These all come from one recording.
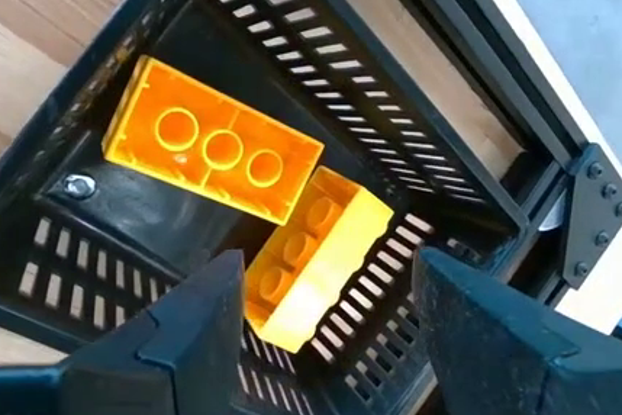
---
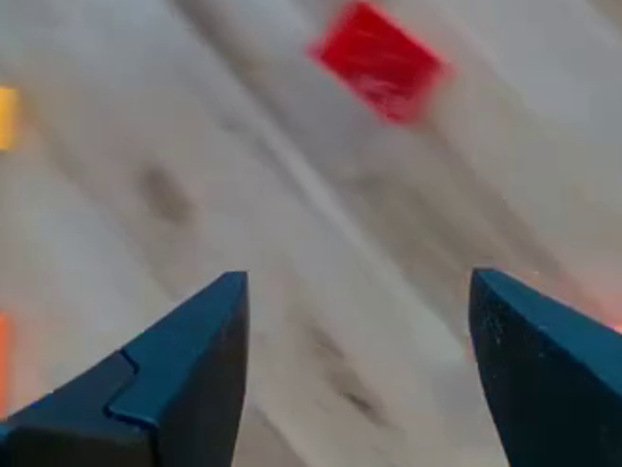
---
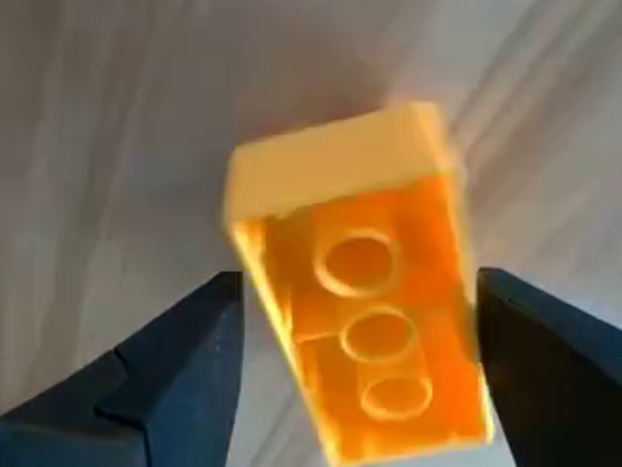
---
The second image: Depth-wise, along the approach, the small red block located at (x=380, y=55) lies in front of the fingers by 0.158 meters.
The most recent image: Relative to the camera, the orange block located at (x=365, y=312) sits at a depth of 0.097 meters.
